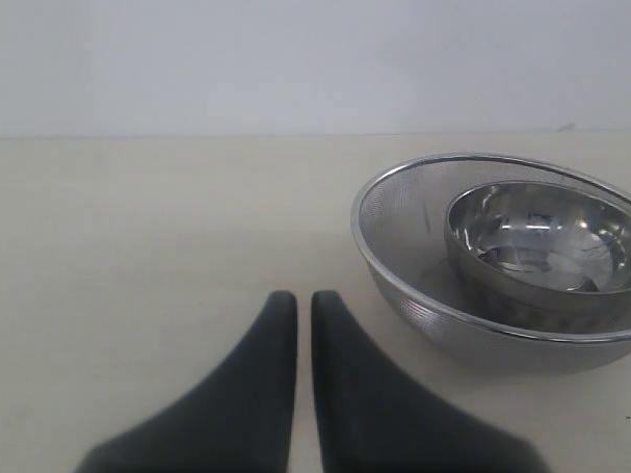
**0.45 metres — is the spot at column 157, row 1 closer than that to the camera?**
No.

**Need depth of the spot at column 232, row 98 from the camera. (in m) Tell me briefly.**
Somewhere near 0.637 metres.

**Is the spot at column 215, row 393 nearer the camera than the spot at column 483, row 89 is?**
Yes.

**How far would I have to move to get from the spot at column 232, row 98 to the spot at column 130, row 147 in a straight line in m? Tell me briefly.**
About 0.141 metres, straight-line.

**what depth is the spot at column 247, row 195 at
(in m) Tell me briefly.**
I'd estimate 0.534 metres.

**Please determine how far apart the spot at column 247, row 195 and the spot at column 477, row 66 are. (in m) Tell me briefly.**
Estimated: 0.331 metres.

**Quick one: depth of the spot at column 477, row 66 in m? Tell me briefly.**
Maybe 0.627 metres.

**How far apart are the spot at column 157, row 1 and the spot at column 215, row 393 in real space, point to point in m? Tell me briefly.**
Best guess: 0.599 metres.

